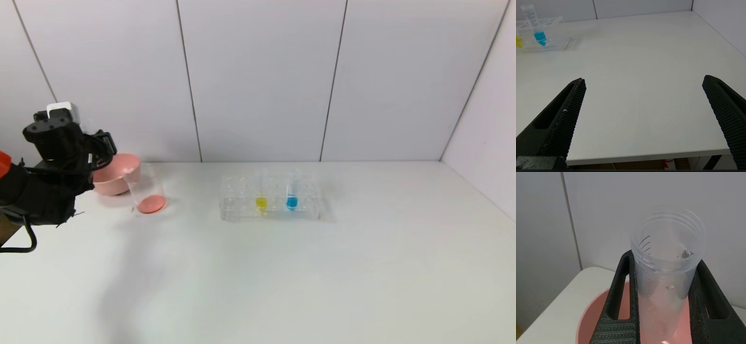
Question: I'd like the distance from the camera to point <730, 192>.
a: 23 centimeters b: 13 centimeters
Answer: a

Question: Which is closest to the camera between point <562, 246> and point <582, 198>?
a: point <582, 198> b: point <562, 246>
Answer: a

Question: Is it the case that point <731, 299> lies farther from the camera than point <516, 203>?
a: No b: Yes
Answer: a

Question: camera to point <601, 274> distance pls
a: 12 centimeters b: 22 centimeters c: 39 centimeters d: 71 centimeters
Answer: c

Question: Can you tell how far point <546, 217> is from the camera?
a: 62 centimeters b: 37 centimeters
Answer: b

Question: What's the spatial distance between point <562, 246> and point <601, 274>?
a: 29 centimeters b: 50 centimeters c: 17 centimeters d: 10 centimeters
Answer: d

